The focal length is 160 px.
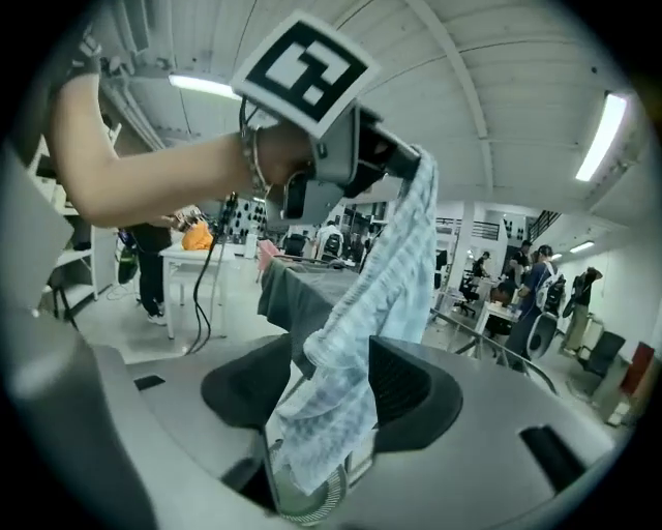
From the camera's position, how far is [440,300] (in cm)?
268.7

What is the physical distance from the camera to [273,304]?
24.86 inches

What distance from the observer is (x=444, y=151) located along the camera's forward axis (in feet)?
5.798

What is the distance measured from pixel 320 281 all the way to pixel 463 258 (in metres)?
3.270

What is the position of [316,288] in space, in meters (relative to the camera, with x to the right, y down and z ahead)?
(-0.048, 0.087, 0.508)

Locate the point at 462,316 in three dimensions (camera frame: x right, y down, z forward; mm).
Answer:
(2703, 1111, 2520)

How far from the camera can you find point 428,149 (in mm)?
1873

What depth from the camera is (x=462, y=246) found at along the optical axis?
99.63 inches

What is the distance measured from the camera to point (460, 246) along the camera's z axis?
2.560m

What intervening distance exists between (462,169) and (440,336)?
9.441ft

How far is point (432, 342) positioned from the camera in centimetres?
193.1

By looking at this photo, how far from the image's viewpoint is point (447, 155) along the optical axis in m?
1.823

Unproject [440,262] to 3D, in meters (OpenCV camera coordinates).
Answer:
(1.939, 0.009, 2.425)

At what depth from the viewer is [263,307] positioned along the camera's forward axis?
2.206 feet
